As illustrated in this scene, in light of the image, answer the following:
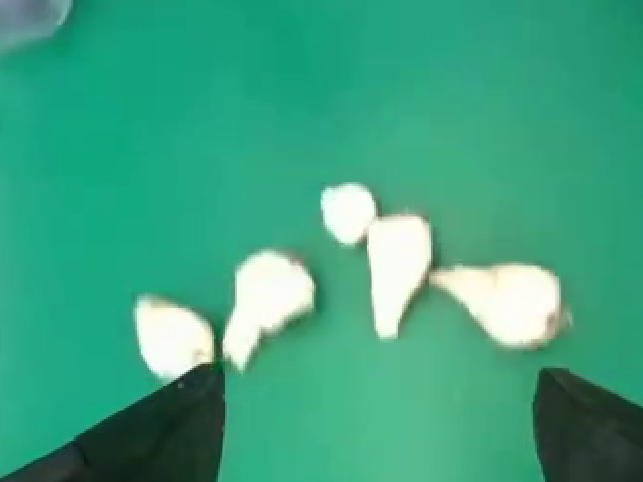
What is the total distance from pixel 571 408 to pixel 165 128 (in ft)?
1.31

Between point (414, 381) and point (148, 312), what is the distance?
164mm

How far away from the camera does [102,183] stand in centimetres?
44.9

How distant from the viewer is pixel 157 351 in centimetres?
35.9

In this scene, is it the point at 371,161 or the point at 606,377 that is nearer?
the point at 606,377

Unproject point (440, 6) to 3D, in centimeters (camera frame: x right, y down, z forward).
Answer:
(7.4, -14.7, 41.2)

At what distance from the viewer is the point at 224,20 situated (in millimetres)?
461

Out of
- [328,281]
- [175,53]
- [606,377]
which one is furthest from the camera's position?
[175,53]

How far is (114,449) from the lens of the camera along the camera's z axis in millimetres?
73

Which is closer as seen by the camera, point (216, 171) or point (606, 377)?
point (606, 377)

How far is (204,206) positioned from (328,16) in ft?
0.50

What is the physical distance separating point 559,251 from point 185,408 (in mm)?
297

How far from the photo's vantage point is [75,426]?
15.67 inches

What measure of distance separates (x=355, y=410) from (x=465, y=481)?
0.227ft

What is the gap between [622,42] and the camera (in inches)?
14.56

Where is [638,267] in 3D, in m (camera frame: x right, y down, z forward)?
(0.164, 0.014, 0.330)

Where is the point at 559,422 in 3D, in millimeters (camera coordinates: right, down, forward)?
(36, 28, 95)

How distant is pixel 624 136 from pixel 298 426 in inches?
9.50

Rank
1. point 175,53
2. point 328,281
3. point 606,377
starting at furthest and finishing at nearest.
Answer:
point 175,53 → point 328,281 → point 606,377

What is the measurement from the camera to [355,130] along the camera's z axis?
0.40m

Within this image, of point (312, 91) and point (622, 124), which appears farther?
point (312, 91)

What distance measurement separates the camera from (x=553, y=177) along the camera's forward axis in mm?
357

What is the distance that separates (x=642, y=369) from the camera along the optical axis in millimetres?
315
